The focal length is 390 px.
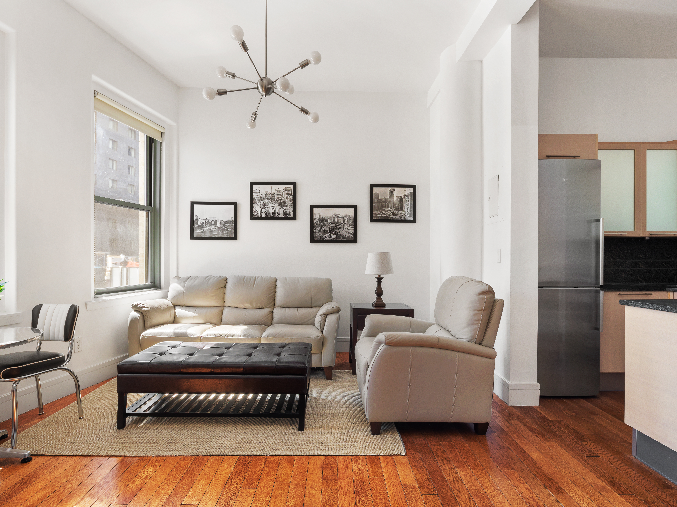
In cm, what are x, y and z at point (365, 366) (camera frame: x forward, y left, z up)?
(255, -18, -75)

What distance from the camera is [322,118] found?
15.3ft

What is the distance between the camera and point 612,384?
11.1 feet

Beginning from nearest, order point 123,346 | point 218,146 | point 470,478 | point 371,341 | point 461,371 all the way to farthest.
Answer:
1. point 470,478
2. point 461,371
3. point 371,341
4. point 123,346
5. point 218,146

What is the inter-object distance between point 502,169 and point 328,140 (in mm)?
2211

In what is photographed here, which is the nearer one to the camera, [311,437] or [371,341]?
[311,437]

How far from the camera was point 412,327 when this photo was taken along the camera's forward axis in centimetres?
306

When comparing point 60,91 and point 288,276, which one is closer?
point 60,91

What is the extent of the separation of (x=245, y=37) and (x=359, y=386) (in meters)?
3.24

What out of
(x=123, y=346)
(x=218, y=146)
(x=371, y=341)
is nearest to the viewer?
(x=371, y=341)

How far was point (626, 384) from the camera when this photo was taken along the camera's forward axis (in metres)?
2.20

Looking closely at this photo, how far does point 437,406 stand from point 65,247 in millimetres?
3079

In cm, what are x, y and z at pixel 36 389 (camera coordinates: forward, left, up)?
(279, 222, -100)

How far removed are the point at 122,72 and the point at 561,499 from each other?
468 cm

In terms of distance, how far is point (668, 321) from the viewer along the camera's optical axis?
6.30 feet

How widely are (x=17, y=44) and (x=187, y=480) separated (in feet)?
10.2

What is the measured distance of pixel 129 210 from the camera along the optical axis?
13.5 ft

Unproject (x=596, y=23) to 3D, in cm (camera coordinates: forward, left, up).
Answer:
(319, -211, 189)

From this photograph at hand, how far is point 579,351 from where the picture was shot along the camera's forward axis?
10.2ft

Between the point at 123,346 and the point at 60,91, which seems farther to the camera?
the point at 123,346

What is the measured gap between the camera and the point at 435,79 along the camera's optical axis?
14.1 ft

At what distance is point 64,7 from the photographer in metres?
3.05

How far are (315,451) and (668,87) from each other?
4581mm
